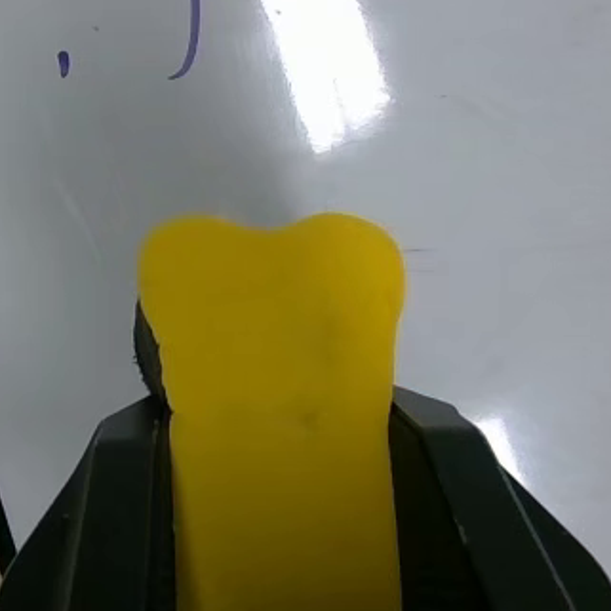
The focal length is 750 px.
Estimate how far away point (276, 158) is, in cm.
15.9
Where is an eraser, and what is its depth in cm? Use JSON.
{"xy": [286, 469], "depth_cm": 7.9}
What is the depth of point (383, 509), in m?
0.079
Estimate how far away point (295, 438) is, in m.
0.081
